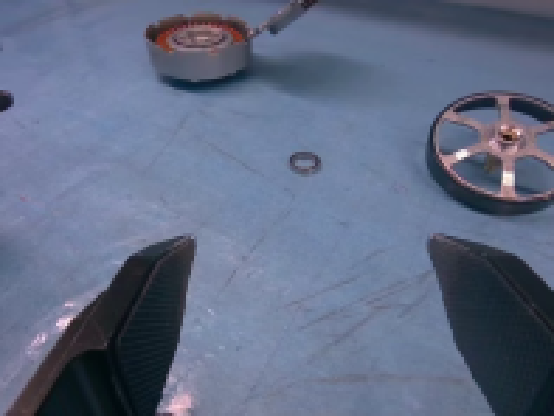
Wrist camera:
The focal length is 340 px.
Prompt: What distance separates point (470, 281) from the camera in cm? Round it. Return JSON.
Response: {"estimate_cm": 8}

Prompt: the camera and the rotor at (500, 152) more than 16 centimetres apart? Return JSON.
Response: {"estimate": true}

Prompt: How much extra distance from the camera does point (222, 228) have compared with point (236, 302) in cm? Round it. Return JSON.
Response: {"estimate_cm": 3}

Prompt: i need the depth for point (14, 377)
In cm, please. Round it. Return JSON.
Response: {"estimate_cm": 15}

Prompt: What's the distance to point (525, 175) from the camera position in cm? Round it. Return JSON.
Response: {"estimate_cm": 23}

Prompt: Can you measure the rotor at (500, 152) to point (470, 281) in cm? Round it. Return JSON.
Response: {"estimate_cm": 17}

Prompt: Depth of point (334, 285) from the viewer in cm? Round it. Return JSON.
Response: {"estimate_cm": 18}

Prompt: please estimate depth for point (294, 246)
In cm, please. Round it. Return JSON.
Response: {"estimate_cm": 19}

